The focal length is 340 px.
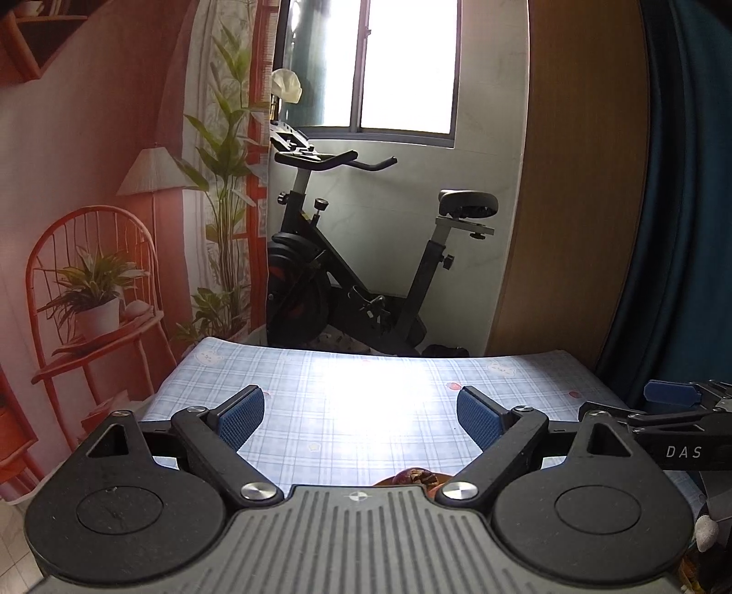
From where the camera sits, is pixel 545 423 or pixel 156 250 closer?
pixel 545 423

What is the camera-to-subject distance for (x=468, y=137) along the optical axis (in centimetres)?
123.3

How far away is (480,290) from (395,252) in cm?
41.9

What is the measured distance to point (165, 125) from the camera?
727mm

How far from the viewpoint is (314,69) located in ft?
4.823

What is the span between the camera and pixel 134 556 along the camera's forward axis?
0.035 metres

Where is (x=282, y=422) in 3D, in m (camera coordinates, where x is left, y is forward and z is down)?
(0.123, 0.505, 0.178)

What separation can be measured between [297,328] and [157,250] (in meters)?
0.742

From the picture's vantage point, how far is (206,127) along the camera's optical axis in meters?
0.864

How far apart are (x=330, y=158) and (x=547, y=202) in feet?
2.083

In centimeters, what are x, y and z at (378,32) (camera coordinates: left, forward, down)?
(-8.5, 128.4, -136.7)

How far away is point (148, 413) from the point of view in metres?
0.473

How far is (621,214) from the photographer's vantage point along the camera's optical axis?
1.987 ft

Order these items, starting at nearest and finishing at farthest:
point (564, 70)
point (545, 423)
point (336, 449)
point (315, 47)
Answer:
point (545, 423)
point (336, 449)
point (564, 70)
point (315, 47)

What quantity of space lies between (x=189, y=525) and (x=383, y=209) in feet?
4.961

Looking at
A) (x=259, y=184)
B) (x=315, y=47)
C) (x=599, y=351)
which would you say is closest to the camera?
(x=599, y=351)

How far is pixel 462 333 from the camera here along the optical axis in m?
1.549

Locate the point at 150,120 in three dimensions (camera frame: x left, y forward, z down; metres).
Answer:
(0.554, 0.676, -0.495)

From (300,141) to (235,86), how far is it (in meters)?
0.393

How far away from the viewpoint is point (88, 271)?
0.638 meters

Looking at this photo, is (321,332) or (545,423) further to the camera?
(321,332)

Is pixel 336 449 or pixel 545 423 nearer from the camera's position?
pixel 545 423

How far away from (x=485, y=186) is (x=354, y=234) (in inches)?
24.69
